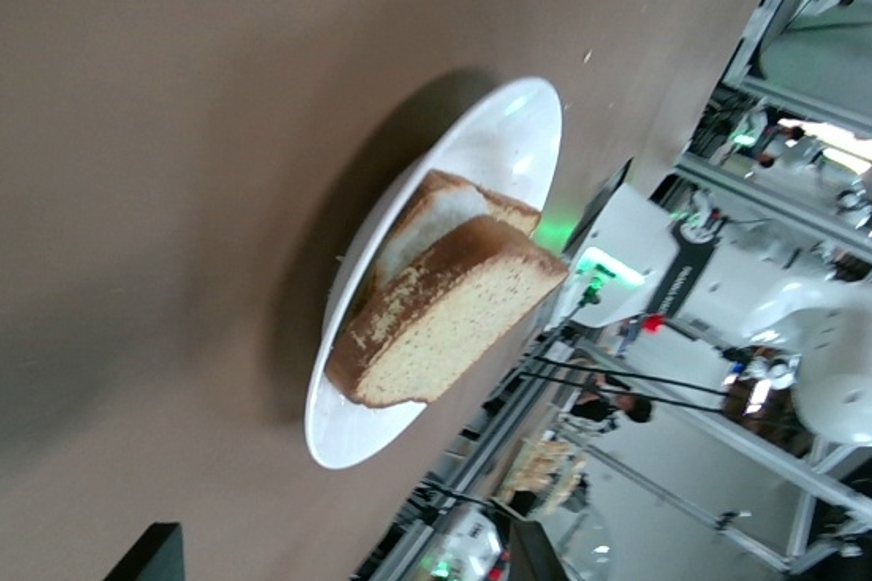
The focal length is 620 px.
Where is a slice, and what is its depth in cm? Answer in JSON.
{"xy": [421, 328], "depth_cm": 24.9}
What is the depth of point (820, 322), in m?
0.676
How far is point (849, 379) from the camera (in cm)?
61.6
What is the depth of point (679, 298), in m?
0.724
